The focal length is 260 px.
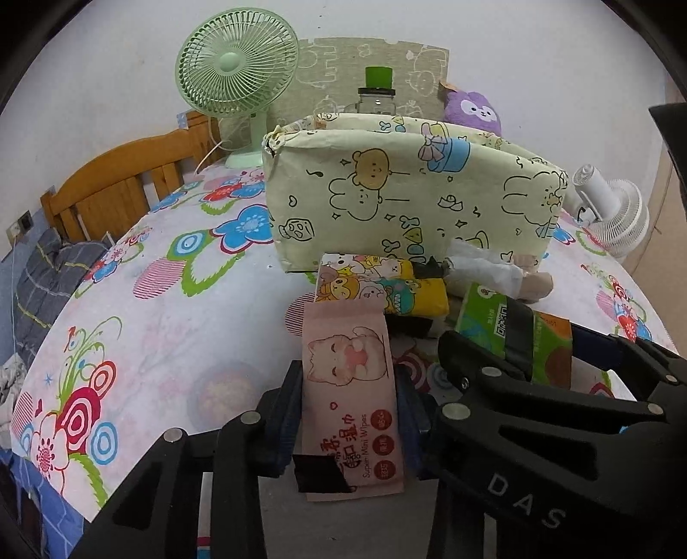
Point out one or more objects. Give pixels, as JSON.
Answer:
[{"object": "green desk fan", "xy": [236, 73]}]

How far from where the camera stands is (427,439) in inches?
2.41

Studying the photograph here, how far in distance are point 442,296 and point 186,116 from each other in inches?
27.11

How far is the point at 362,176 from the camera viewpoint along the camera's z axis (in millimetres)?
129

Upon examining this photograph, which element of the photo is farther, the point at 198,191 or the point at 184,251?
the point at 198,191

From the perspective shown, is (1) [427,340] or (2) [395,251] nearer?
(1) [427,340]

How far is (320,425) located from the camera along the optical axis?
0.10m

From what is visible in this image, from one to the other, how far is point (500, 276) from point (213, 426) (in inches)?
7.17

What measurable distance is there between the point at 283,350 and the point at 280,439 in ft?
0.24

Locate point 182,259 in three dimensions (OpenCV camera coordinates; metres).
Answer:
(-0.151, -0.038, 0.207)

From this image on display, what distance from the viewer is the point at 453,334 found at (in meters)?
0.11

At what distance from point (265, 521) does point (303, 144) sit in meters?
0.17

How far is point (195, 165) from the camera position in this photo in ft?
1.74

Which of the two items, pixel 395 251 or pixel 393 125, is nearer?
pixel 395 251

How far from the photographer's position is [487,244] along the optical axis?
0.15 meters

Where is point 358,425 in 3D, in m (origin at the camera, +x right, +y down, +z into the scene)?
(0.005, 0.048, 0.094)

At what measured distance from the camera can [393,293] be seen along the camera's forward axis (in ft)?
0.44

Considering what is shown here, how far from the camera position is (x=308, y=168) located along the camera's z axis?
0.12m
